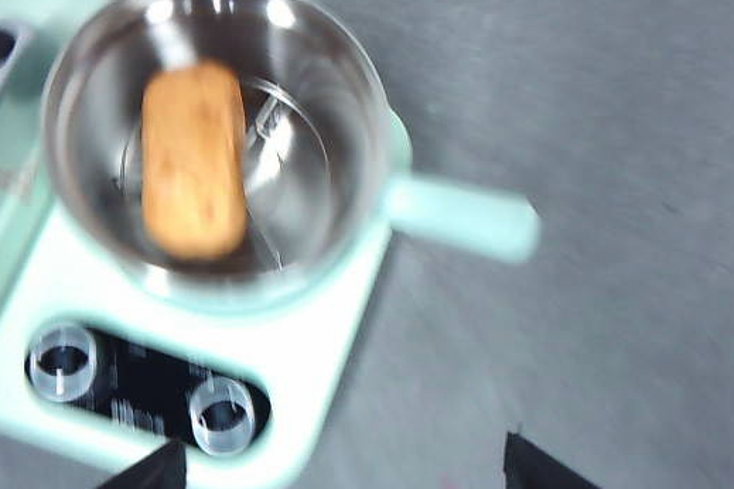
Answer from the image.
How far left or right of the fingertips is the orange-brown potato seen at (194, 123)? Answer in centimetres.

6.8 centimetres left

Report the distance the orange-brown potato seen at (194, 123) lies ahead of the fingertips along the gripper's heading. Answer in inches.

approximately 7.5 inches

